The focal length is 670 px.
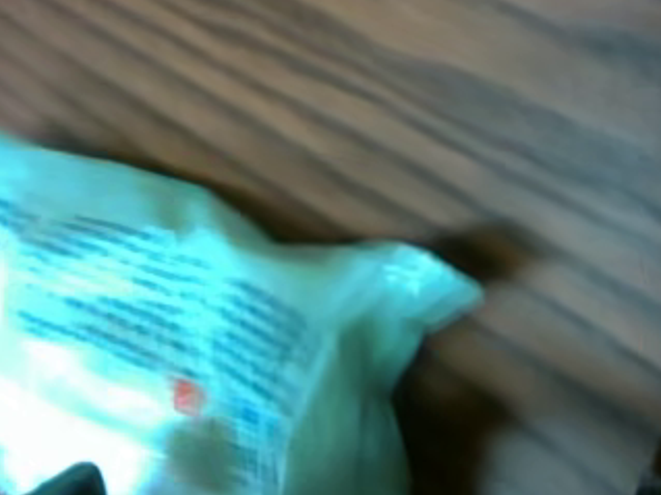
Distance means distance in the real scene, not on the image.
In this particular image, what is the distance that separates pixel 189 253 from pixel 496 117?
52mm

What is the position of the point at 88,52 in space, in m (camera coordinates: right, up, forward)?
(-0.053, 0.043, 0.150)

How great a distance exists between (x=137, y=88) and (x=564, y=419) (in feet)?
0.346

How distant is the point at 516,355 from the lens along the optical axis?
0.104 meters

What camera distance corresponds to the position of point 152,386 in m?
0.107

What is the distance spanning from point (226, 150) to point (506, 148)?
56 mm

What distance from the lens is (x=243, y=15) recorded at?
12.5cm

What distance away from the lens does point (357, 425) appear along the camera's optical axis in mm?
99

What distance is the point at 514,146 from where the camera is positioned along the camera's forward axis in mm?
99

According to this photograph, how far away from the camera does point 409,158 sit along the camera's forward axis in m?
0.110

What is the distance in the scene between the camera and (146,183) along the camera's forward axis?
0.120m

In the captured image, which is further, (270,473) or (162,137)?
(162,137)

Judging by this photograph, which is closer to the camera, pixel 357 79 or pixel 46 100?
pixel 357 79

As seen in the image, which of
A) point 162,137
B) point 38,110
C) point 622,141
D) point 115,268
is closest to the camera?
point 622,141

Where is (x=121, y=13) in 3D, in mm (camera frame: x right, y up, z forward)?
(-43, 49, 143)

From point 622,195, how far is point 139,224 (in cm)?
7.5

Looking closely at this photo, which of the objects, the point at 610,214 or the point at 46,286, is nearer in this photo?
the point at 610,214

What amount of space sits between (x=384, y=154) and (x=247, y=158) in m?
0.030

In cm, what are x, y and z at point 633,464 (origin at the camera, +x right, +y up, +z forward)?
(4.4, -3.2, 9.5)

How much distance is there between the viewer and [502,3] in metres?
0.098

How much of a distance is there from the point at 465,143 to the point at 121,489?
0.078m

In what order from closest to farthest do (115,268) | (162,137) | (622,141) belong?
1. (622,141)
2. (115,268)
3. (162,137)

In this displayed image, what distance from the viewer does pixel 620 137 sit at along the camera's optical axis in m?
0.091
